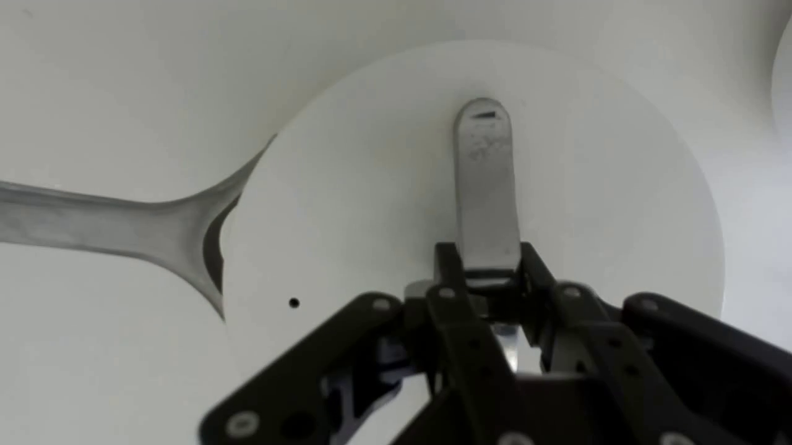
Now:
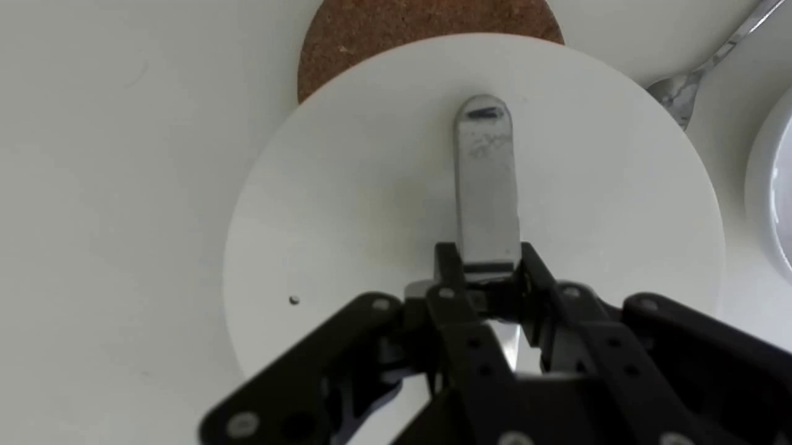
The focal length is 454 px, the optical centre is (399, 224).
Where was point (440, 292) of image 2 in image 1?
on the gripper
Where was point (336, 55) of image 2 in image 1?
out of view
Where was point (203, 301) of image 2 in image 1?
out of view
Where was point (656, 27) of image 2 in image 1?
out of view
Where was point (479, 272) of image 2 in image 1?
moved
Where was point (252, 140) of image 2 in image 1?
out of view
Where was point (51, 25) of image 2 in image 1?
out of view
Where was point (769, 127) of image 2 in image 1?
out of view
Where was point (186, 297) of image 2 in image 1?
out of view
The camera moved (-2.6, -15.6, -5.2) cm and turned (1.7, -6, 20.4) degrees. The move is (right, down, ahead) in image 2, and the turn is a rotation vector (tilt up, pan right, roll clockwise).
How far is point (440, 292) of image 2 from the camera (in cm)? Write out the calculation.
Same point in image 1: it moves with the camera, so can't triangulate
Depth ≈ 12.8 cm
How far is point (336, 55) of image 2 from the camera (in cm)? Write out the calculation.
Same point in image 1: out of view, so can't triangulate
Depth ≈ 30.2 cm
